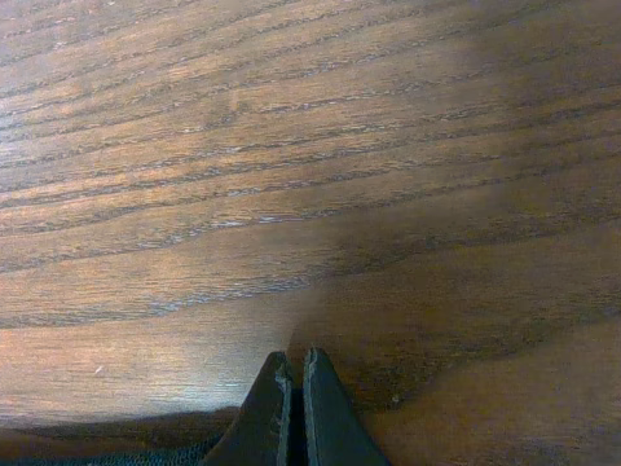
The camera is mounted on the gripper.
What distance separates pixel x=387, y=339 from the camera?
(A) 3.8 inches
(B) 1.8 inches
(C) 0.8 inches
(D) 8.3 inches
A
Report the depth value at pixel x=427, y=432.
(A) 10.7 inches
(B) 3.7 inches
(C) 6.3 inches
(D) 2.1 inches
B
Depth order question: does pixel x=155, y=29 come after pixel x=519, y=382 going away from the camera?
(A) Yes
(B) No
A
distance pixel x=155, y=29 and pixel x=387, y=339
(A) 1.1 inches
(B) 4.2 inches
(C) 2.2 inches
B
the depth at pixel x=553, y=228?
(A) 15.3 inches
(B) 31.0 inches
(C) 3.7 inches
(D) 7.5 inches
C
Give the depth of pixel x=421, y=291 relative to the camera.
(A) 2.2 inches
(B) 3.8 inches
B
Checking: how far is pixel x=128, y=368 from my camera right now?
(A) 4.2 inches
(B) 1.2 inches
(C) 2.2 inches
A
